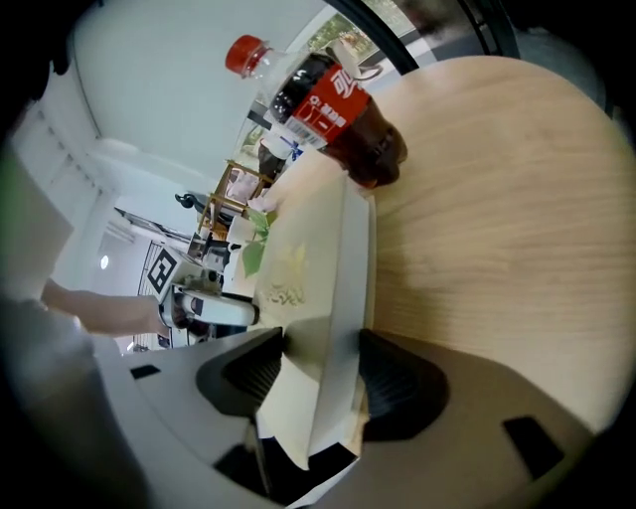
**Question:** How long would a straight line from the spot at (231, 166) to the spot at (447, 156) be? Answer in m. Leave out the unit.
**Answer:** 0.995

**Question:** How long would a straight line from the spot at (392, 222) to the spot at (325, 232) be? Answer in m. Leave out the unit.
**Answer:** 0.060

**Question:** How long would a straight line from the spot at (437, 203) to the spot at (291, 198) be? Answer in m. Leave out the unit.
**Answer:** 0.288

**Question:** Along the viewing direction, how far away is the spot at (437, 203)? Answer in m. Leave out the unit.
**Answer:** 0.089

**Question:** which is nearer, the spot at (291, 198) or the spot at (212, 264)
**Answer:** spot at (291, 198)

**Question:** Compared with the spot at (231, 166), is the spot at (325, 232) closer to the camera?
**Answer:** yes

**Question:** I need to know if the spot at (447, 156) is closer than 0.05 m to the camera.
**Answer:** no

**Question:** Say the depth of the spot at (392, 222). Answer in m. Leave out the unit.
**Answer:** 0.117

